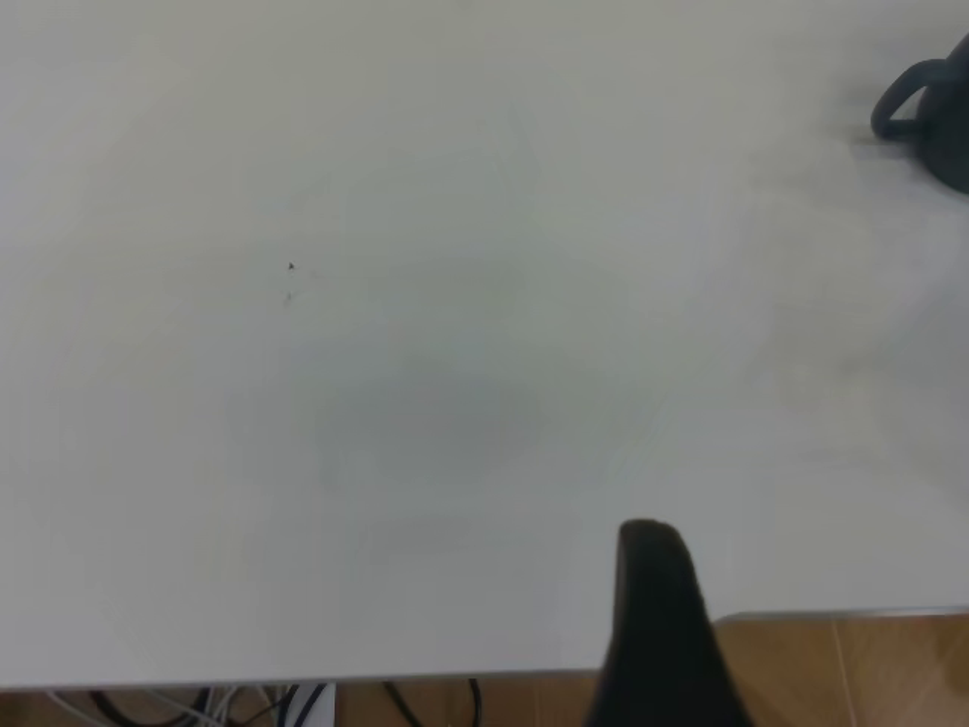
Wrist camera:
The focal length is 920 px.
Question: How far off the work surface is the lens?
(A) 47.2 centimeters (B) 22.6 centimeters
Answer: A

